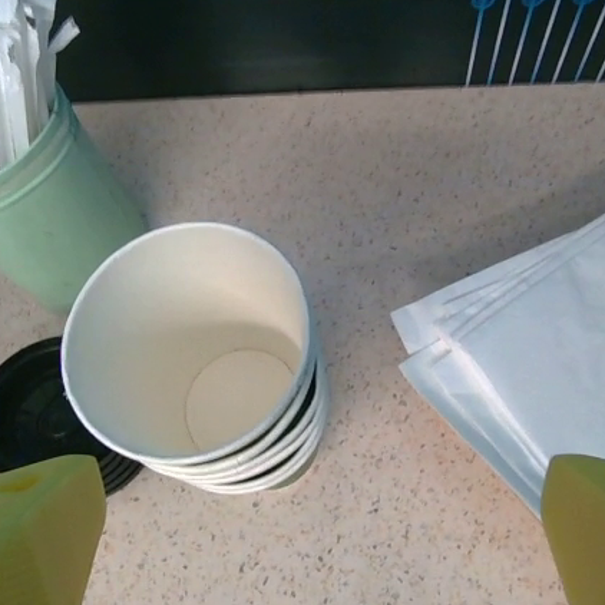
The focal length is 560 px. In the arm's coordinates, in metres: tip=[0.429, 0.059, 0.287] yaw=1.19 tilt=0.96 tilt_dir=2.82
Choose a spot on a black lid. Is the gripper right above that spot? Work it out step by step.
Black lid: at (26, 422)
Spot straight below the gripper: (357, 553)
Gap right in the image ≈ -0.196 m
Gap up in the image ≈ 0.069 m
Image right, in the arm's axes = (cos(yaw), sin(yaw)) = (cos(1.19), sin(1.19)) = (0.372, 0.928)
Image up, in the arm's axes = (-sin(yaw), cos(yaw)) = (-0.928, 0.372)
Move = gap right × image right + gap up × image up = -0.196 × (0.372, 0.928) + 0.069 × (-0.928, 0.372) = (-0.137, -0.156) m
Target = tip + move = (0.429, 0.059) + (-0.137, -0.156) = (0.292, -0.097) m
Length of the move = √((-0.137)² + (-0.156)²) = 0.208 m
Lined up (within 0.02 m)? 0.208 ≥ 0.02, so no
